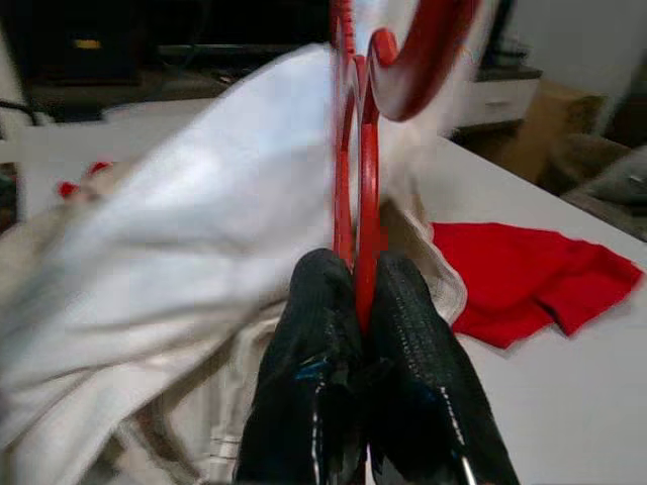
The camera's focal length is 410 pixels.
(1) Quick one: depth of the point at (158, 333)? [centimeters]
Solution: Its depth is about 25.4 cm.
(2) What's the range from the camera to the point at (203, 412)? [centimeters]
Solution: I'd say 26.1 cm.
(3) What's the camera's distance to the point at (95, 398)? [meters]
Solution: 0.247 m, roughly.
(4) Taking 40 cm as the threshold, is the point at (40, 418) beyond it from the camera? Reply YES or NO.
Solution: NO
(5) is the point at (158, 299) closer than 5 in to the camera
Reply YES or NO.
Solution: NO
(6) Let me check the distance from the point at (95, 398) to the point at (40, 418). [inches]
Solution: It comes to 1.2 in.
